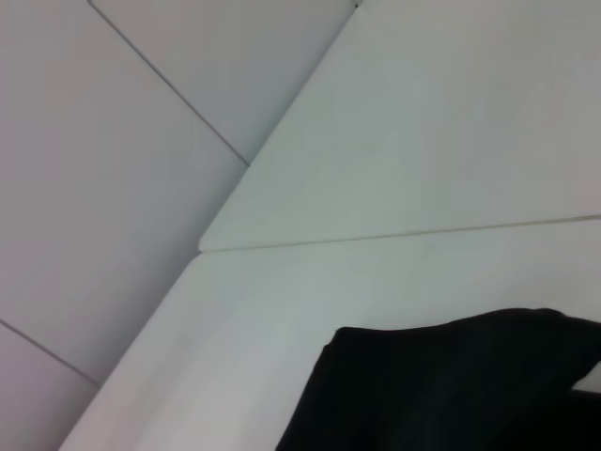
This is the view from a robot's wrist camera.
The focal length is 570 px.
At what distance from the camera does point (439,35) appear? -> 28.9 inches or so.
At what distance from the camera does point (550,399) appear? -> 12.3 inches or so.
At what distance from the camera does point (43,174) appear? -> 28.3 inches or so.
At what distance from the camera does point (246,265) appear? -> 26.2 inches or so.
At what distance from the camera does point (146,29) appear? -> 31.2 inches or so.
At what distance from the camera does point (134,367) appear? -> 27.0 inches or so.
